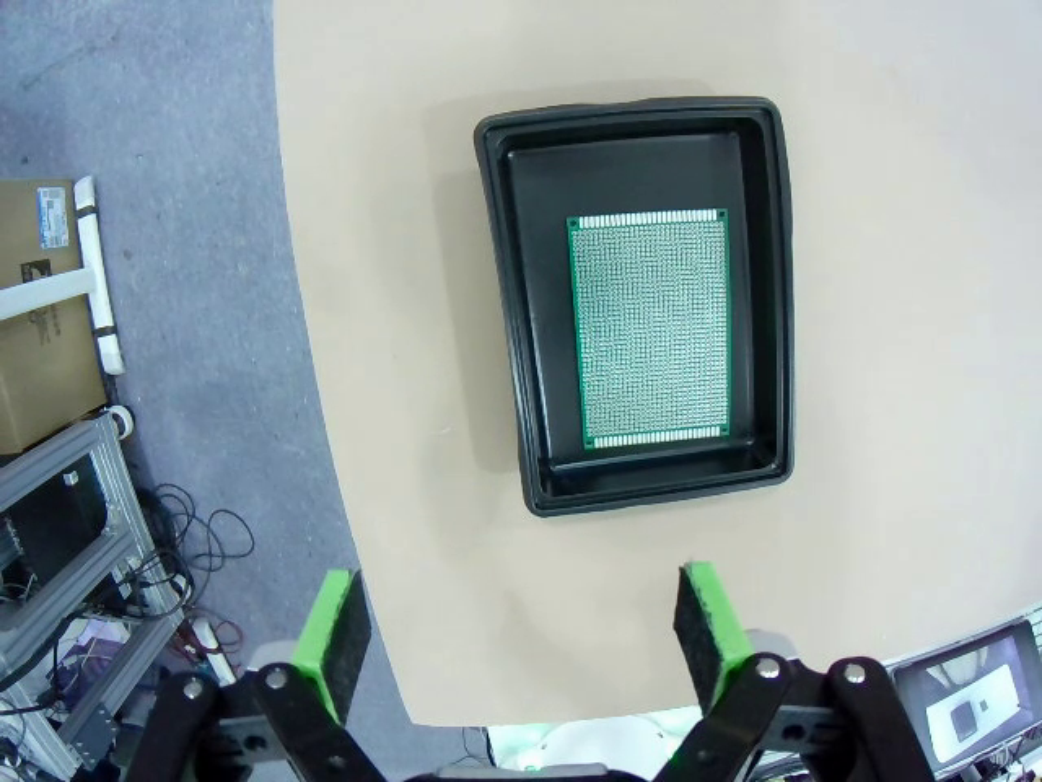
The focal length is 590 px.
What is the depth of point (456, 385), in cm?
30.2
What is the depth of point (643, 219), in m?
0.270
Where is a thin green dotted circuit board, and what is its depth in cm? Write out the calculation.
Position in the image: (648, 269)
Endpoints: (646, 211), (662, 442)
Span in pixels = √((662 - 646)² + (442 - 211)²) = 232 px
True span ≈ 12.0 cm
Depth = focal length × true span / span in pixels = 590 × 12.0 / 232 = 30.5 cm
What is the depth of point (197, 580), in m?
1.412
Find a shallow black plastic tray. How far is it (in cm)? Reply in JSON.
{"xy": [559, 163], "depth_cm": 26.2}
